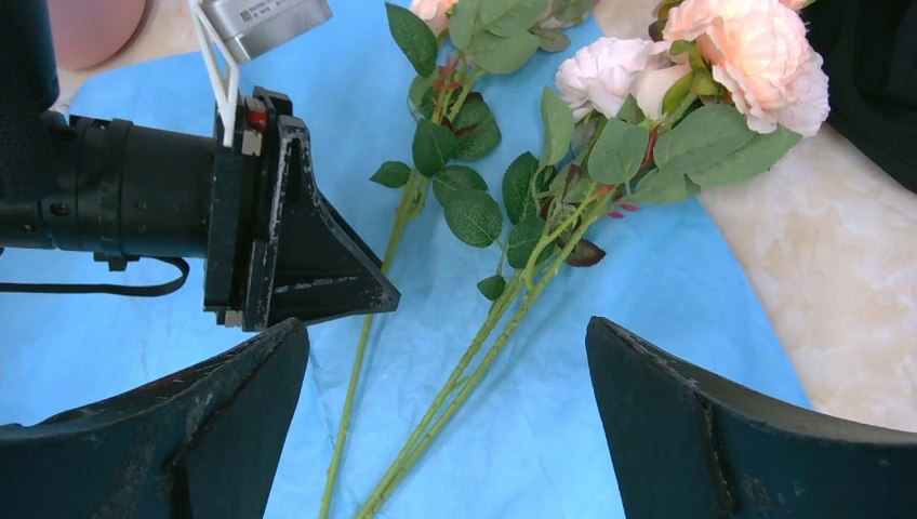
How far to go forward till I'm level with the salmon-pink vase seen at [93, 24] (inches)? About 12.6 inches
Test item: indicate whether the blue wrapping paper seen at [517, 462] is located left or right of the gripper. Right
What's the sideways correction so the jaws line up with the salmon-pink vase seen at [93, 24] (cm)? 30.0 centimetres to the left
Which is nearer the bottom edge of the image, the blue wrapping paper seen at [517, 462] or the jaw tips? The blue wrapping paper seen at [517, 462]
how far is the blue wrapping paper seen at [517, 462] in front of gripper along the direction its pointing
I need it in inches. About 0.3 inches
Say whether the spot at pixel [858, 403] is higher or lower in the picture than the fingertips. Lower
